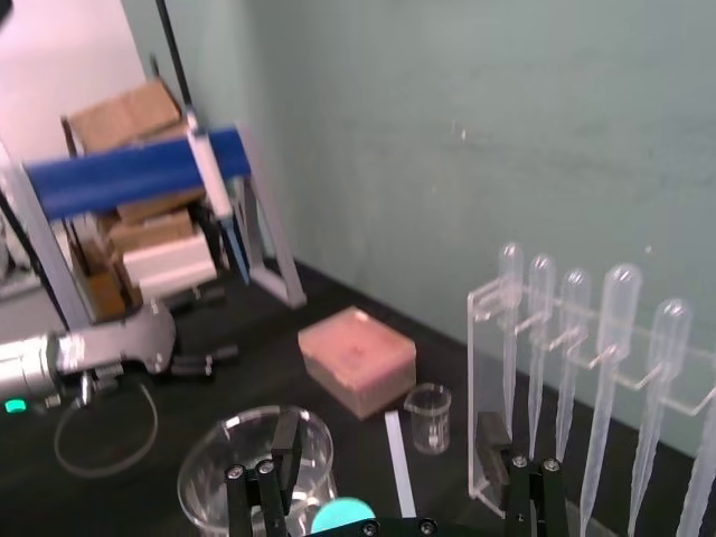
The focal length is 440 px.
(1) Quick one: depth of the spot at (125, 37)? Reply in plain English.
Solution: The camera is 2138 mm from the spot at (125, 37).
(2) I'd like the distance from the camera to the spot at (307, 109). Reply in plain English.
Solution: The depth is 1138 mm.
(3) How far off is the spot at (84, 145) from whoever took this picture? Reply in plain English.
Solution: Estimated at 1544 mm.
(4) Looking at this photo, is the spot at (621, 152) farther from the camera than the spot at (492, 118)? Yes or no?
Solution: No.
